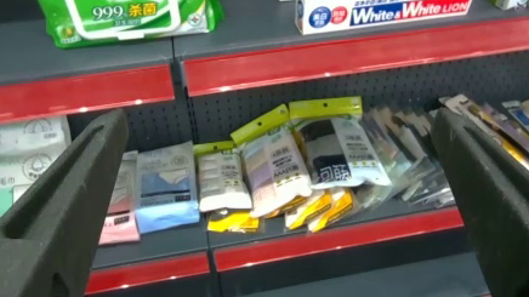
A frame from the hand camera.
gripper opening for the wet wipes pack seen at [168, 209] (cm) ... 10.9
